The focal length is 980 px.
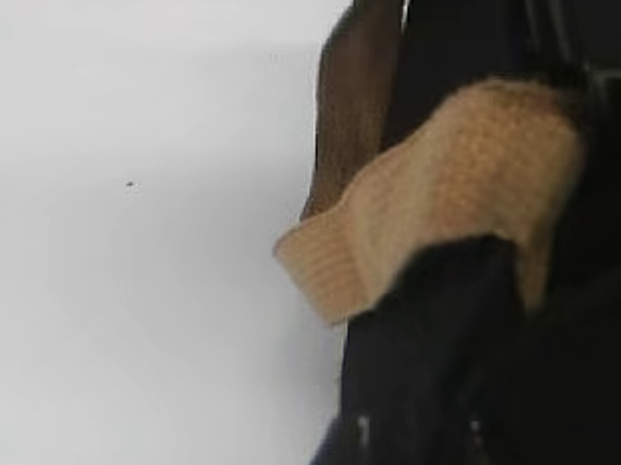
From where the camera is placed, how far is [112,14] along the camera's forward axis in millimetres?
486

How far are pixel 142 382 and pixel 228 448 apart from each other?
46 mm

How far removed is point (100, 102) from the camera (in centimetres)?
45.3

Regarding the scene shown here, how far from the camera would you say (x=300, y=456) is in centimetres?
32.2

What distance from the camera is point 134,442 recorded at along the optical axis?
13.61 inches

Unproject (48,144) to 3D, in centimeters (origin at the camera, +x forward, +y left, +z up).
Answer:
(44.8, 11.5, 3.9)

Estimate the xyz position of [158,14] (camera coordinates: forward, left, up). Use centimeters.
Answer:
(47.5, 7.1, 10.3)

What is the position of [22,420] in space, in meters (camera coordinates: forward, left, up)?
(0.366, 0.103, -0.067)

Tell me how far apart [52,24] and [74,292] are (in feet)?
0.540

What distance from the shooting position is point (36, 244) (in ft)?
1.364

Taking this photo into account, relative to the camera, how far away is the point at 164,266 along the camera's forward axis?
1.271 feet

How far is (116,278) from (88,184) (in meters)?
0.054

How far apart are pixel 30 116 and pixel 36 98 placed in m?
0.011

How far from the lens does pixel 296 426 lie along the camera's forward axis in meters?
0.329

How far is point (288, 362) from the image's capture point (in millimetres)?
344

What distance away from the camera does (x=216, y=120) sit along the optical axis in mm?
426

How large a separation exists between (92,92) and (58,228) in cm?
7.5
